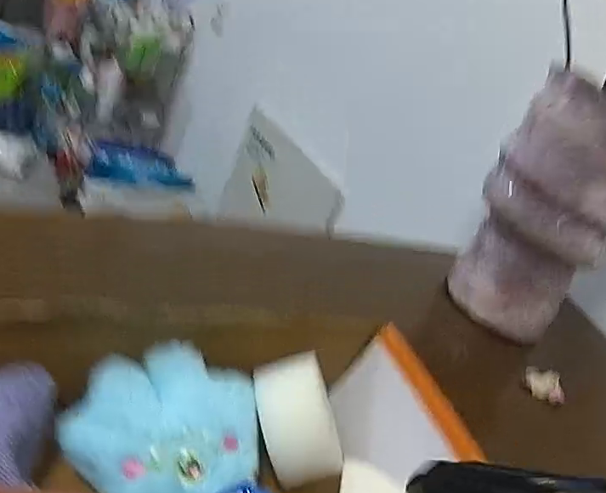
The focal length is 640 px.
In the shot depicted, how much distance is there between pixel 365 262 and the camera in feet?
1.876

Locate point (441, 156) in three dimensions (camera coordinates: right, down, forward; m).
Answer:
(0.217, -0.146, 0.985)

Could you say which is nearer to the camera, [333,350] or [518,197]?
[333,350]

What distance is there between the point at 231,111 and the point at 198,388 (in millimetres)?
1375

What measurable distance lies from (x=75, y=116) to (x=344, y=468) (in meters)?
1.928

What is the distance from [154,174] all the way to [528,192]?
1.344 m

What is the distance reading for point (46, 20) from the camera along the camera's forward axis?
2.337m

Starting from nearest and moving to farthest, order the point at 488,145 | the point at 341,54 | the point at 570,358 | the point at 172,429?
1. the point at 172,429
2. the point at 570,358
3. the point at 488,145
4. the point at 341,54

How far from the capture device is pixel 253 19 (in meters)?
1.532

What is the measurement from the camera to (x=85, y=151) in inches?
72.47

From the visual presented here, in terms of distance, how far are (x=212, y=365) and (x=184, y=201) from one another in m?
1.364

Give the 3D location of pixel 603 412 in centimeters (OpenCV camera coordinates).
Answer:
(27.6, 13.8, 51.9)

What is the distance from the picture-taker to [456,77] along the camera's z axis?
96.8 cm

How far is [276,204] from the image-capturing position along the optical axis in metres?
1.338

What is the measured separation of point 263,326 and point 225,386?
1.40 inches

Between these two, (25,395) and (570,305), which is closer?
(25,395)

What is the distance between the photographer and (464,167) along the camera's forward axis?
0.941 meters

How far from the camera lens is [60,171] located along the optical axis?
6.529ft

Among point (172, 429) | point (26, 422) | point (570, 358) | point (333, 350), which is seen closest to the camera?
point (26, 422)

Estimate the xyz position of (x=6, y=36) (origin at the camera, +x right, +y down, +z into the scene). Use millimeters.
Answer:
(-1193, -929, 2359)

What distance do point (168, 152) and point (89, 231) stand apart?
1.498 meters

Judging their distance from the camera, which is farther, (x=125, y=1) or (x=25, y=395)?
(x=125, y=1)

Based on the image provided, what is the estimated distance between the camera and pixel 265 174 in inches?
54.59
